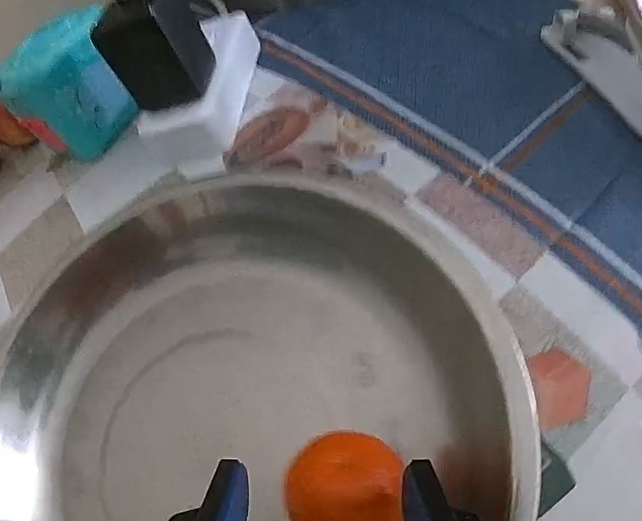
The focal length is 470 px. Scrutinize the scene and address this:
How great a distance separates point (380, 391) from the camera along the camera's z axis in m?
0.17

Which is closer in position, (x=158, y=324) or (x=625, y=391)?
(x=625, y=391)

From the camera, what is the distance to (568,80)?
0.23 m

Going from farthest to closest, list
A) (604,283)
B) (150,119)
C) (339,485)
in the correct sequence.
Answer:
(150,119)
(604,283)
(339,485)

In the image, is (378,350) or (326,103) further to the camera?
(326,103)

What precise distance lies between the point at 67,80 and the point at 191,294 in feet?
0.54

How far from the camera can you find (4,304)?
24.6 cm

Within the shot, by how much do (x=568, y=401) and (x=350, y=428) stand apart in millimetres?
81

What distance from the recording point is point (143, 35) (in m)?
0.20

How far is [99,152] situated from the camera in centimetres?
28.8

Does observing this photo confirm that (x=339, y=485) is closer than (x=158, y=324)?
Yes

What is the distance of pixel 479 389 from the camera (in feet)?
0.45

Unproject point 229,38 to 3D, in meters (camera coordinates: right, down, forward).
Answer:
(-0.056, -0.142, 0.271)

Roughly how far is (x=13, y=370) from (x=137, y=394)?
0.216ft

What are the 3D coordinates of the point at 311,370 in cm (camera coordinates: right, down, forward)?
(-0.4, 4.2, 17.7)

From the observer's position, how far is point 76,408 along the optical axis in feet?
0.64

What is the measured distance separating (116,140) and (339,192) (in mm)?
198

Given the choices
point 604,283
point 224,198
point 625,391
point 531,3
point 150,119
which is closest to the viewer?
point 625,391

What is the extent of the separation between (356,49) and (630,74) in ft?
0.55

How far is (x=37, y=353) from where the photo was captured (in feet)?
0.63

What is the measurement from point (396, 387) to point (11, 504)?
0.593 ft

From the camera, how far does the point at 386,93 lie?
249 millimetres

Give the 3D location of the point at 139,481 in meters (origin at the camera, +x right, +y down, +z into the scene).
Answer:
(-0.077, 0.089, 0.170)
